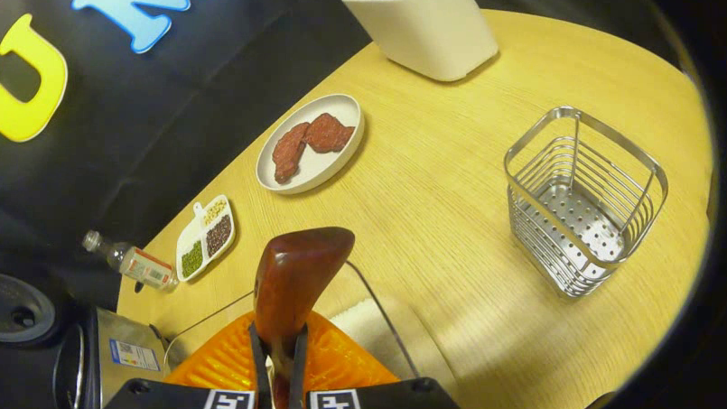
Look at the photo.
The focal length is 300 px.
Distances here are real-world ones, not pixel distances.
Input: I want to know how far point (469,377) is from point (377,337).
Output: 10.0 cm
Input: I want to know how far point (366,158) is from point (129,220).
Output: 67.4 cm
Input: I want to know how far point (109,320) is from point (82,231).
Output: 53.2 cm
